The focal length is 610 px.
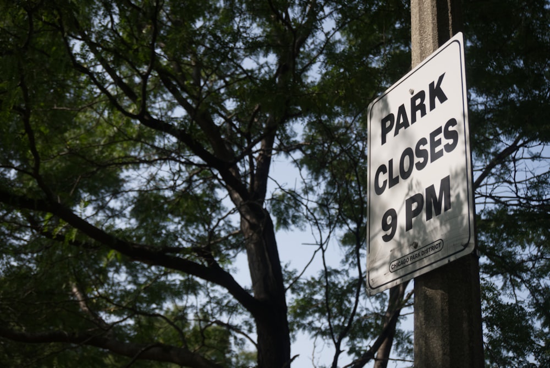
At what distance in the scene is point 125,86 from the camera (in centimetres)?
752

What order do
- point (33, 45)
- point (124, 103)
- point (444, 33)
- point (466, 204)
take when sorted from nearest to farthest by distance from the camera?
point (466, 204) → point (444, 33) → point (33, 45) → point (124, 103)

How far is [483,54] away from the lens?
761 cm

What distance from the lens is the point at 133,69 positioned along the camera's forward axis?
797 centimetres

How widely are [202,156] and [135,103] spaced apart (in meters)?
1.18

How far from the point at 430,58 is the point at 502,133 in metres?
5.45

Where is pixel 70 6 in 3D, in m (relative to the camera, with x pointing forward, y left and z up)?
(6.13, 2.05, 1.78)

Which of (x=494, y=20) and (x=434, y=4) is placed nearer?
(x=434, y=4)

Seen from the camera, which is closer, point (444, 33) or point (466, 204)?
point (466, 204)

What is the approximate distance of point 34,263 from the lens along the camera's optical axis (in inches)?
348

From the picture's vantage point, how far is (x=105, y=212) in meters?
8.52

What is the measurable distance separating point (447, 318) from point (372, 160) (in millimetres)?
913

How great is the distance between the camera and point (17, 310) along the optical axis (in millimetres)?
8344

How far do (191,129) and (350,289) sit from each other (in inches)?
135

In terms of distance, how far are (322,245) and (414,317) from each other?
4182mm

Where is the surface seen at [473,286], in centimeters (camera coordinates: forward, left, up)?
(226, -73, -38)

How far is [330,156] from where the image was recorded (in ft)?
28.6

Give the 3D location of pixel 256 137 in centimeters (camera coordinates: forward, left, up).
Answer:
(875, 27, 66)

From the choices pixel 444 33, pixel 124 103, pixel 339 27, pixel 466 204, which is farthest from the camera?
pixel 124 103

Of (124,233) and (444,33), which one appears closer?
(444,33)

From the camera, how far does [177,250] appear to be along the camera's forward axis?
738 centimetres

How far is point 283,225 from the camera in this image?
397 inches

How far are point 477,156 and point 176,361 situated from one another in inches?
187
